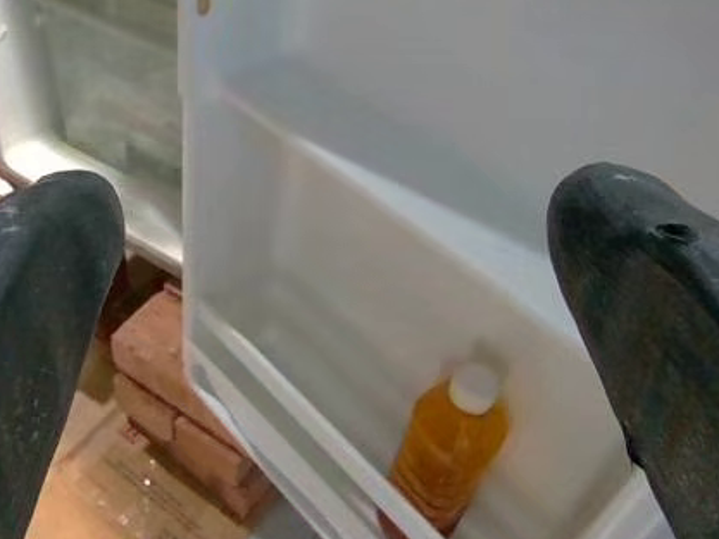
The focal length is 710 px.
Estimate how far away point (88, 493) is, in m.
0.860
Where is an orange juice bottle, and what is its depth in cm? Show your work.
Position in the image: (443, 452)
Edge pixels: (411, 421), (488, 464)
Apparent size = √((488 − 411)² + (464 − 421)²) = 88 px
Real size ≈ 5.8 cm
Depth = focal length × real size / apparent size = 710 × 5.8 / 88 = 46.8 cm
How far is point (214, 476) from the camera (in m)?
0.841
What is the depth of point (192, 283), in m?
0.600
